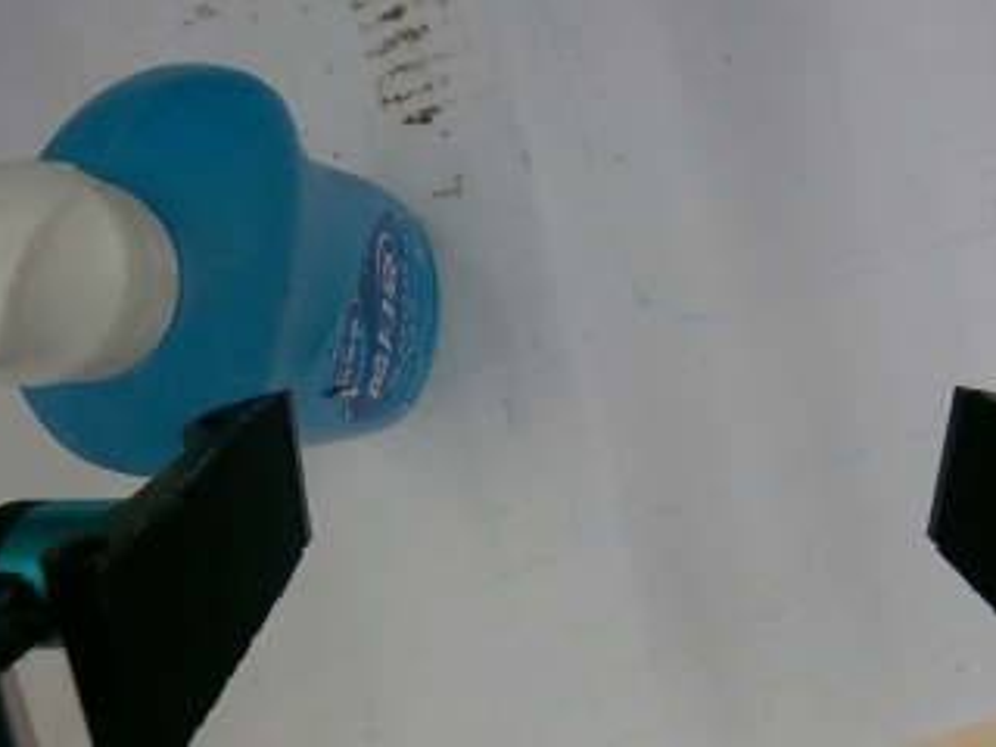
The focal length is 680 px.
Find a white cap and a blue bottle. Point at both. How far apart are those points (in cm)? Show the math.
White cap: pixel (32, 278), depth ~ 8.8 cm
Blue bottle: pixel (303, 303), depth ~ 14.1 cm
Gap in the image plane ~ 1.8 cm
Depth gap = 14.1 - 8.8 = 5.3 cm
Straight-line distance = sqrt(gap in the image plane**2 + depth gap**2) = sqrt(1.8**2 + 5.3**2) = 5.6 cm
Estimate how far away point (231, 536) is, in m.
0.08
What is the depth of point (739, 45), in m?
0.28
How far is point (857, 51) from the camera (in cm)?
27.8
